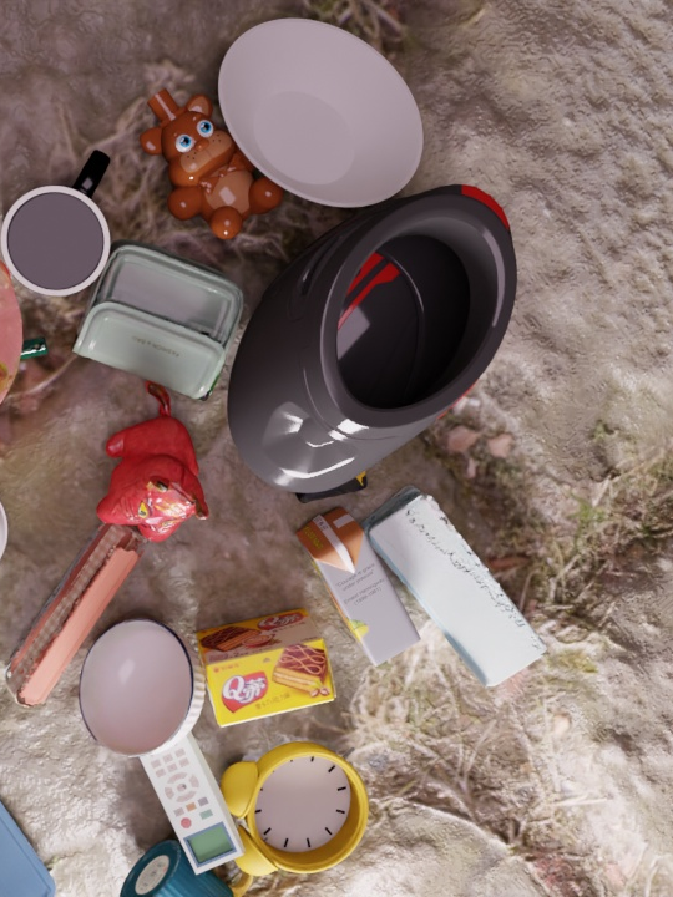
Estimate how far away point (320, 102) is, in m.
0.893
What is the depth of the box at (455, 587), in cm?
103.8
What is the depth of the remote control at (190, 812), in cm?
103.3
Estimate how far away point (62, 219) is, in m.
0.857
